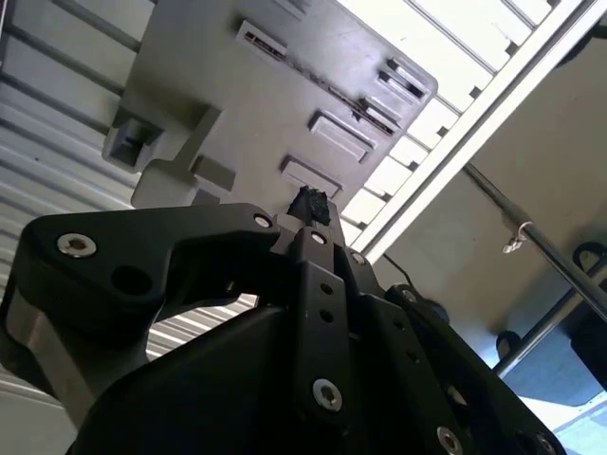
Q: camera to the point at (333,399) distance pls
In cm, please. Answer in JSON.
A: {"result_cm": 6.4}
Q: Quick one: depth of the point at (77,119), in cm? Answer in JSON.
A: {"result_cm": 31.9}
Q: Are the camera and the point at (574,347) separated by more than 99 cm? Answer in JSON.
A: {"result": true}
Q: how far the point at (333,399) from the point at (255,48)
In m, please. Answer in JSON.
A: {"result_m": 0.273}
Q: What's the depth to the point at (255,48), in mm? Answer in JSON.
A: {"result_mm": 279}
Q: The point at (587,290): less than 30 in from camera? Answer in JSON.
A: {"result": true}
